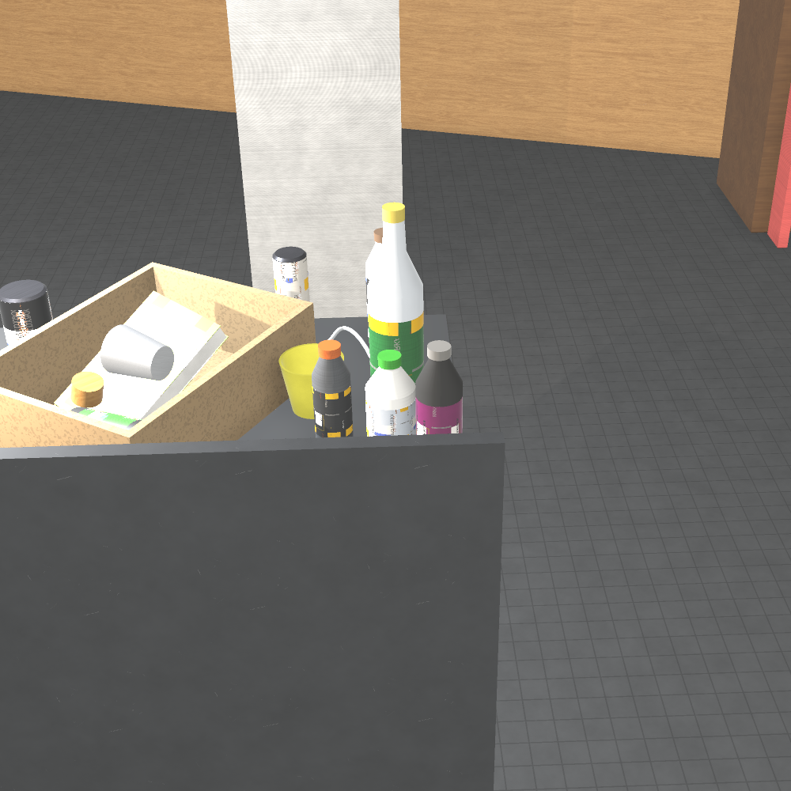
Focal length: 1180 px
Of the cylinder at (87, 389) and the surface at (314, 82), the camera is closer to the cylinder at (87, 389).
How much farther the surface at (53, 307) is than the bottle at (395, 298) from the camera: 7 feet.
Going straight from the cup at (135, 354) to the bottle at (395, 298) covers 1 foot.
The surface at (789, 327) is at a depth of 11 feet.
